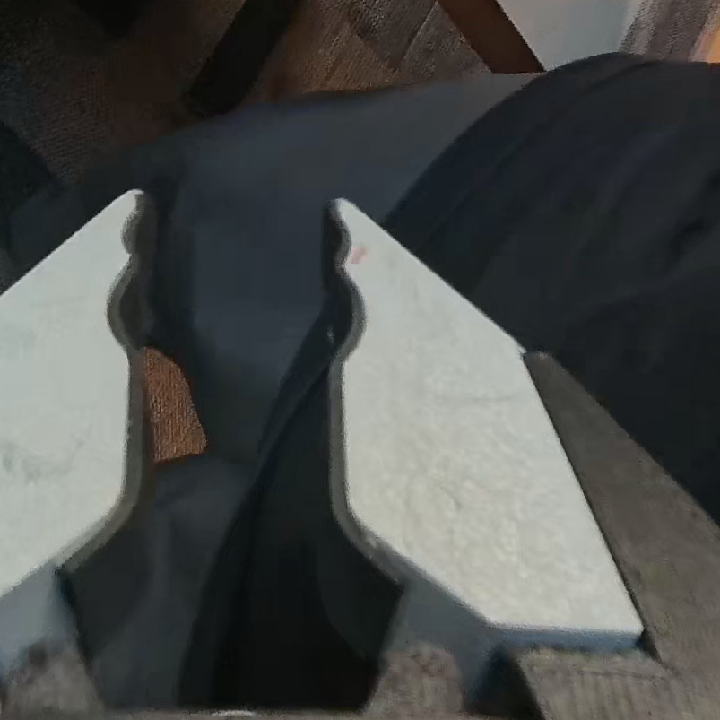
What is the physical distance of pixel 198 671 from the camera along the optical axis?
25.2 cm

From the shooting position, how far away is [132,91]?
0.891 meters

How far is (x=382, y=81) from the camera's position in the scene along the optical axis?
46.23 inches

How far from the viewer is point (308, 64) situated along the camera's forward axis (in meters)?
1.068

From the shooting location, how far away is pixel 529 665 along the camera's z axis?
6.7 centimetres

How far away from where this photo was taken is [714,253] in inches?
8.33

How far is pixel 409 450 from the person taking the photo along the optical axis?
84 mm

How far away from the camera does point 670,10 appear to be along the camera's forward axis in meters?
1.654
